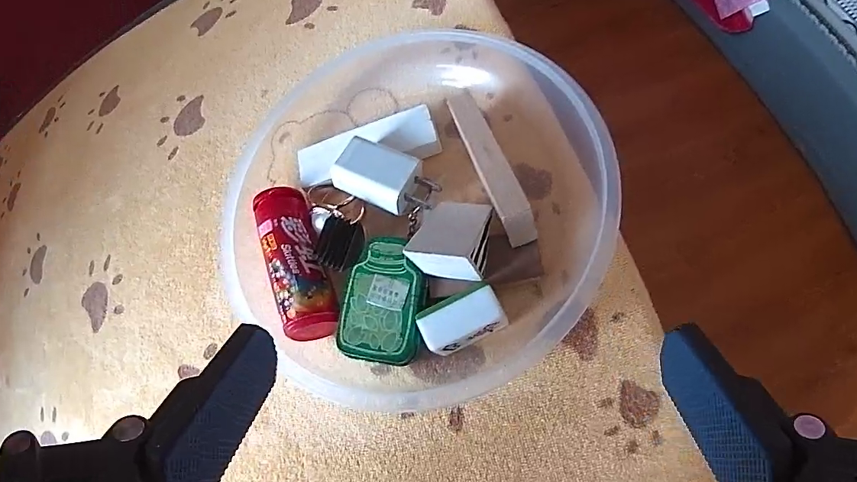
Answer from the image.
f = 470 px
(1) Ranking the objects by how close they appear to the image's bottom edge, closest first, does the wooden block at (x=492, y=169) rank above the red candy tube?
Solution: no
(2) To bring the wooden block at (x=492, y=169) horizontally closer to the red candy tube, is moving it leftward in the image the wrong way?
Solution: no
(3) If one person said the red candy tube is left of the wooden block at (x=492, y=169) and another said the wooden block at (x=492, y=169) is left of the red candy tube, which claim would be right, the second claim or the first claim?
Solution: the first claim
